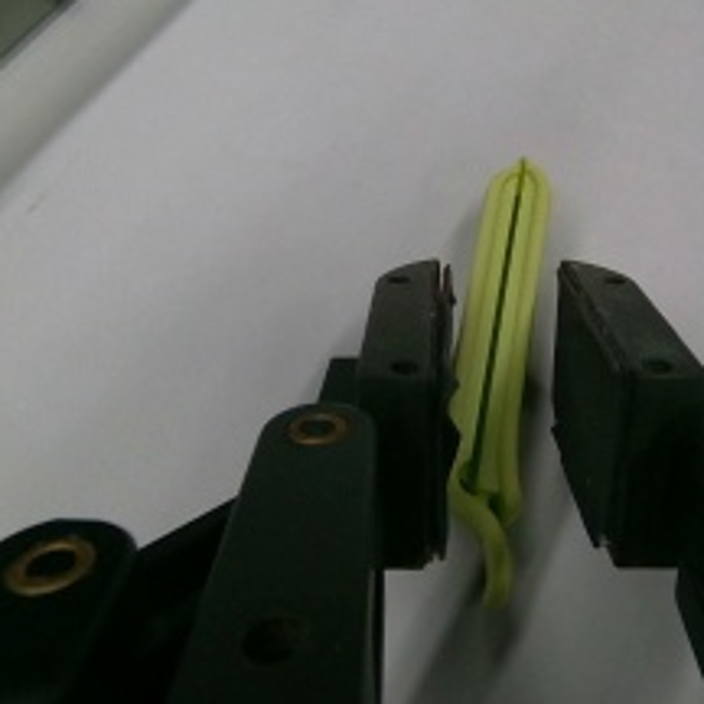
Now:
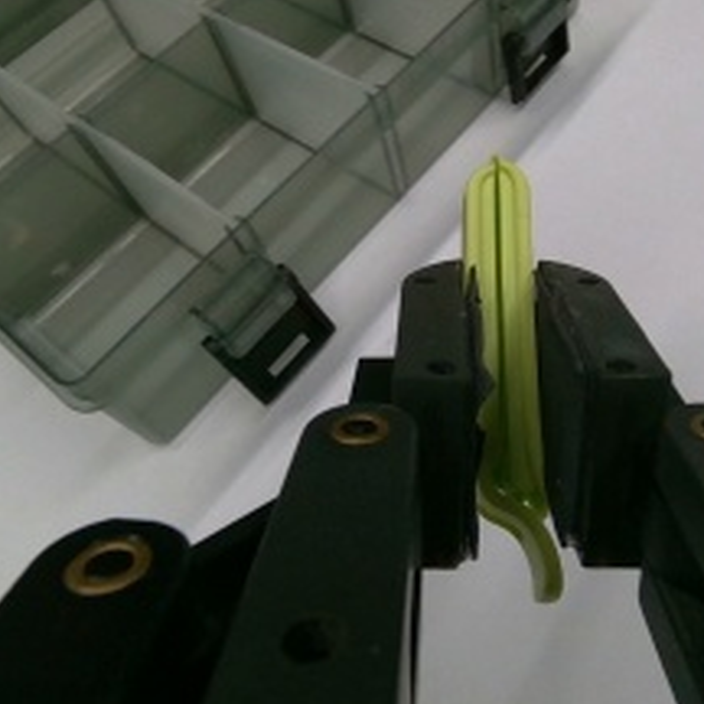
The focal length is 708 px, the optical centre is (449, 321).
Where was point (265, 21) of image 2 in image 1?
out of view
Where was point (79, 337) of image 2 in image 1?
out of view
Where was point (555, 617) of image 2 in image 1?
hidden
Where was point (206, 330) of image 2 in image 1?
out of view
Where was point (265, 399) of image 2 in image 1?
out of view
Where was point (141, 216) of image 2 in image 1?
out of view
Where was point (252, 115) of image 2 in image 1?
out of view
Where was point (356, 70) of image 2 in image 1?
out of view
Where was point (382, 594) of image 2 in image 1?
on the gripper
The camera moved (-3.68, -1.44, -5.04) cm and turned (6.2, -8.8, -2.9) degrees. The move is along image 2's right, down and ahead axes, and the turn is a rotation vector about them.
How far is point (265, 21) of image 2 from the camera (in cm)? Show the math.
Match in image 1: out of view, so can't triangulate
Depth ≈ 21.1 cm
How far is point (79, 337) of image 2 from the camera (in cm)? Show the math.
Match in image 1: out of view, so can't triangulate
Depth ≈ 19.5 cm
